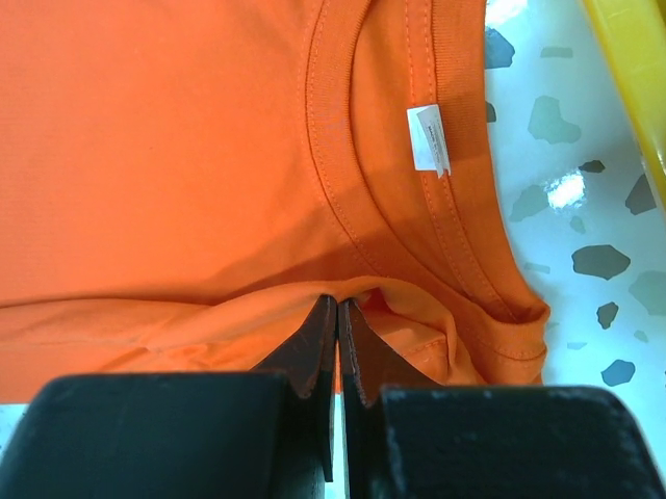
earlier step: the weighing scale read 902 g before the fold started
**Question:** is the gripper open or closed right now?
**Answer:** it's closed, with its tips pinched together.

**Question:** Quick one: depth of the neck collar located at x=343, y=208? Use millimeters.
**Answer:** 198 mm

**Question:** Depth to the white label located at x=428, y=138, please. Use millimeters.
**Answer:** 162 mm

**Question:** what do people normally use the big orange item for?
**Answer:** wearing on the upper body

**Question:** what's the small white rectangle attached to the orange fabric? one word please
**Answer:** label

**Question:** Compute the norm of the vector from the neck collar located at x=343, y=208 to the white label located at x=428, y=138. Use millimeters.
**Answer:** 54 mm

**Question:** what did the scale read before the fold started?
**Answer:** the scale read 902 g.

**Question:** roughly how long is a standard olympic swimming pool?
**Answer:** 50 metres

